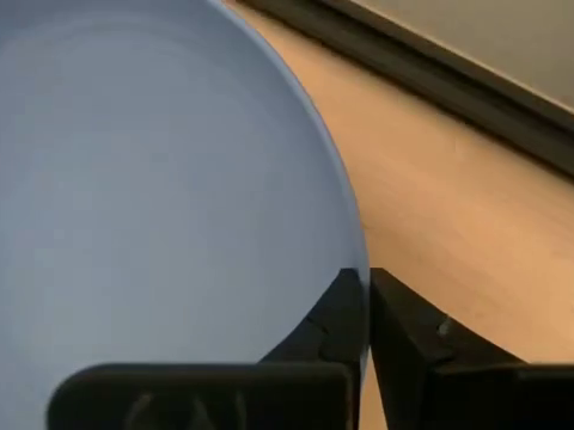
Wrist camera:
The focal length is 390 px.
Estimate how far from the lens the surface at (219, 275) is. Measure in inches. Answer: 5.3 inches from the camera.
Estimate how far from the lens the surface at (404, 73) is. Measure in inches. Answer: 7.0 inches from the camera.
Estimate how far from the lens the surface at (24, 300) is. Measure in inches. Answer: 6.2 inches from the camera.
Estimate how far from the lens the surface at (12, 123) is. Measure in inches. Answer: 6.0 inches from the camera.
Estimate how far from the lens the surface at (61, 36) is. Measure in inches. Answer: 5.6 inches from the camera.
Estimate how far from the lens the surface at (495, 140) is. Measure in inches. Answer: 6.6 inches from the camera.
